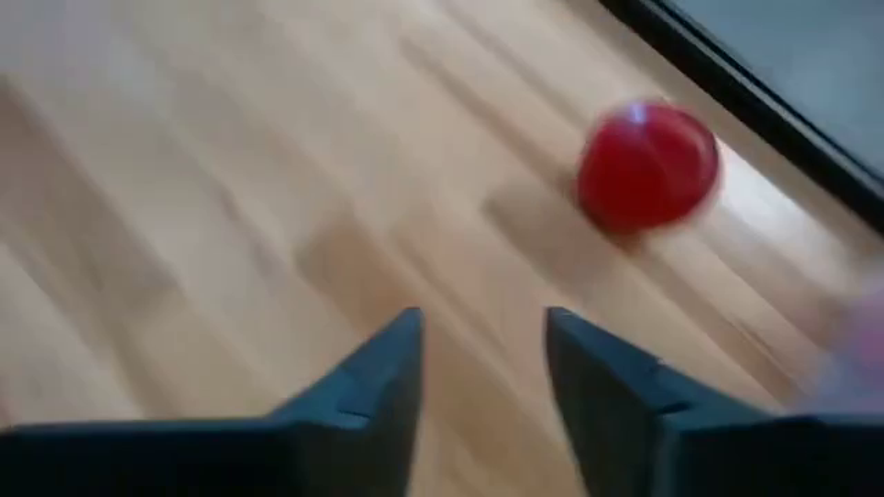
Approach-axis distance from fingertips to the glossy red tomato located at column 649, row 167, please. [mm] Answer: 115
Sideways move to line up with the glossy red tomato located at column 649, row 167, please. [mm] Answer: right: 83
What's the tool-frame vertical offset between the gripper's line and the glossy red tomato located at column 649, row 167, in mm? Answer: up: 18
